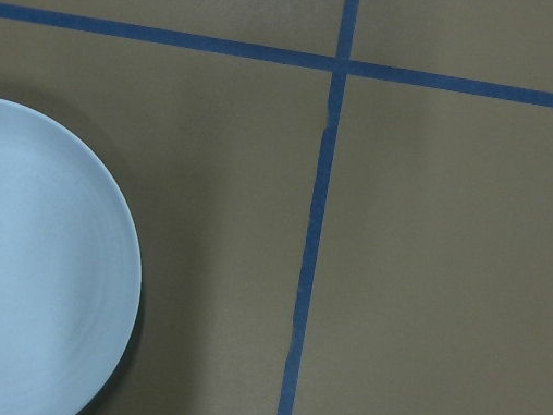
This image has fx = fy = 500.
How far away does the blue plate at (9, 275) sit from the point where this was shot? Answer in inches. The blue plate at (9, 275) sits about 13.4 in away.
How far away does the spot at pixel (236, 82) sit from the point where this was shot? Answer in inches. The spot at pixel (236, 82) sits about 13.6 in away.
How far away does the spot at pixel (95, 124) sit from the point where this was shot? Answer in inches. The spot at pixel (95, 124) sits about 13.5 in away.
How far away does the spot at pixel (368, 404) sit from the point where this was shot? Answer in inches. The spot at pixel (368, 404) sits about 14.1 in away.
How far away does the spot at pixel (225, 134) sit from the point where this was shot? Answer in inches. The spot at pixel (225, 134) sits about 13.6 in away.
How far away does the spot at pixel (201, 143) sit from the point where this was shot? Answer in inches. The spot at pixel (201, 143) sits about 13.6 in away.
